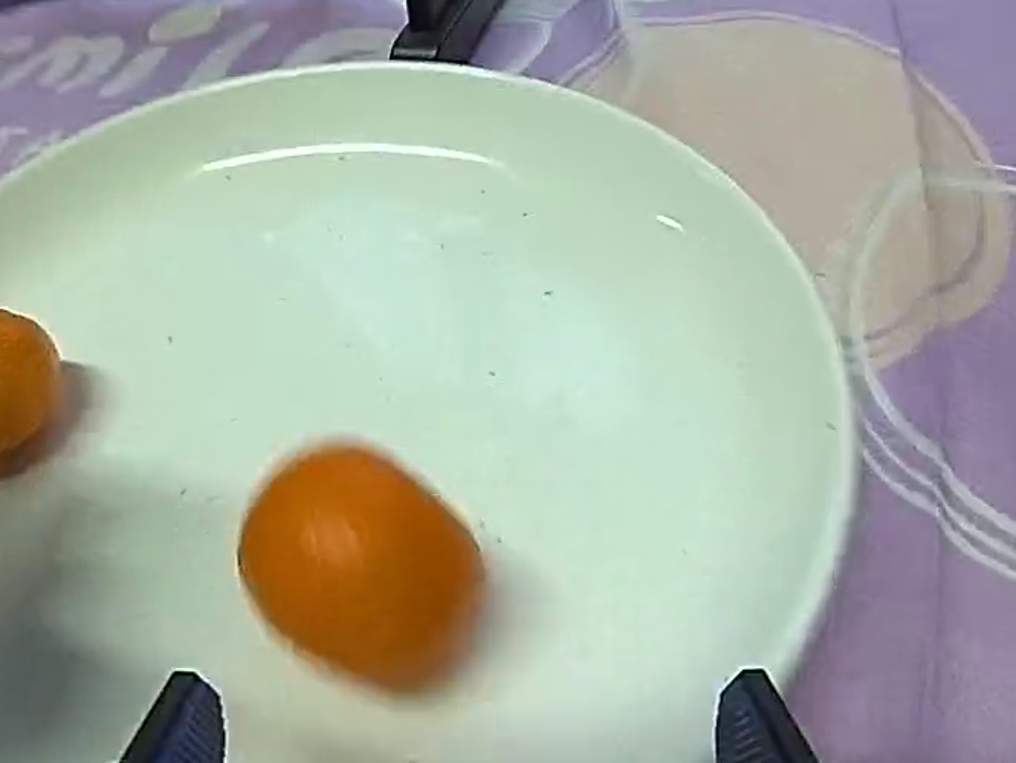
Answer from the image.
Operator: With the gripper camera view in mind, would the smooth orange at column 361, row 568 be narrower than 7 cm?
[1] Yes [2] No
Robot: [1]
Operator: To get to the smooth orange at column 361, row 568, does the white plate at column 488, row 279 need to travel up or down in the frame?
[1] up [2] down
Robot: [2]
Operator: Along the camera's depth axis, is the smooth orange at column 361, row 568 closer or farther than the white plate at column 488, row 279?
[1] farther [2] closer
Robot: [2]
